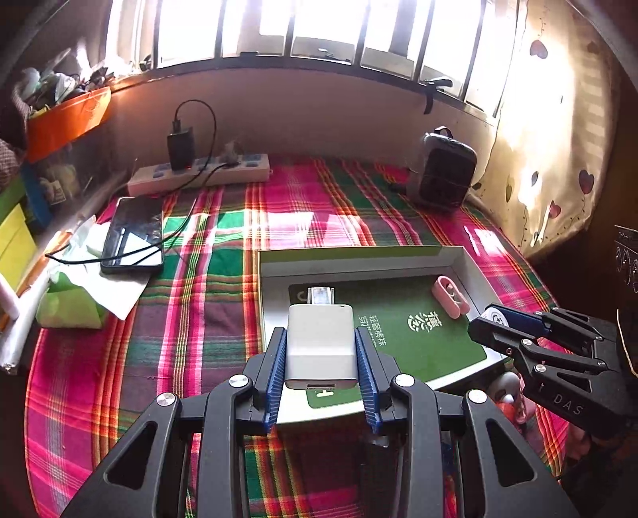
Now find how far the power strip near [154, 179] is from the phone near [136, 223].
(A) 13 centimetres
(B) 27 centimetres
-> (A) 13 centimetres
Across, is the white charger block near [319, 342] bigger than 1.5 centimetres?
(A) Yes
(B) No
-> (A) Yes
Could you check which is nearer to the camera, the white charger block near [319, 342] or the power strip?
(A) the power strip
(B) the white charger block
-> (B) the white charger block
